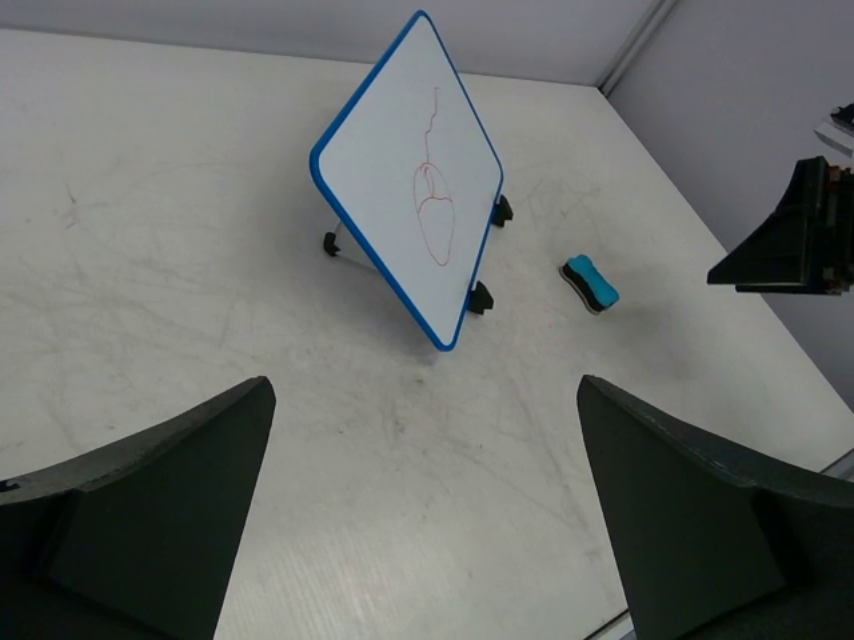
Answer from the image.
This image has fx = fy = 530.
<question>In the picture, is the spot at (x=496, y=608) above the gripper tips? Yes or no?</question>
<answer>No</answer>
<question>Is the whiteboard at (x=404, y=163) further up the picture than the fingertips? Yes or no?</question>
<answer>Yes</answer>
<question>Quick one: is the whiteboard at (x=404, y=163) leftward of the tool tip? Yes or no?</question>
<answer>Yes</answer>
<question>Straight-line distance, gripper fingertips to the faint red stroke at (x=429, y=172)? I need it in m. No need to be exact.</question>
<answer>0.38 metres</answer>
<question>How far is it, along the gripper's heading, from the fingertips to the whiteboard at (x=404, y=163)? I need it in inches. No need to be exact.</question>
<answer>13 inches</answer>
